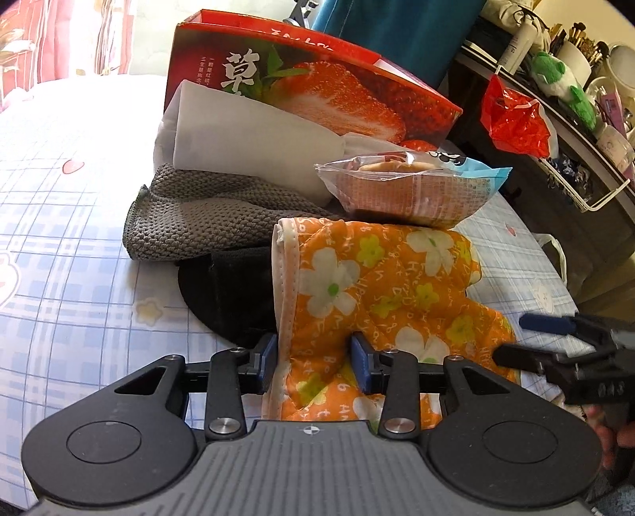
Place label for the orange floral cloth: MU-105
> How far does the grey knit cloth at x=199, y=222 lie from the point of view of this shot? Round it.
~0.17 m
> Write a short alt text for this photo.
A black gripper faces a pile of cloths and packages on a blue plaid cover.
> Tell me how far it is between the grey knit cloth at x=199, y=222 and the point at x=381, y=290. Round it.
~0.12 m
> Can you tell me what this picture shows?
A black gripper reaches toward an orange floral cloth, other folded fabrics, a clear snack package and a red strawberry box on a plaid cover, while a hand holds a second gripper at the right.
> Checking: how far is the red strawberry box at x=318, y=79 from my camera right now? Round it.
~0.22 m
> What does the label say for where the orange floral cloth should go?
MU-105
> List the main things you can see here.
Strawberry box, folded cloths, packaged snack, plaid bedding, red bag, grippers
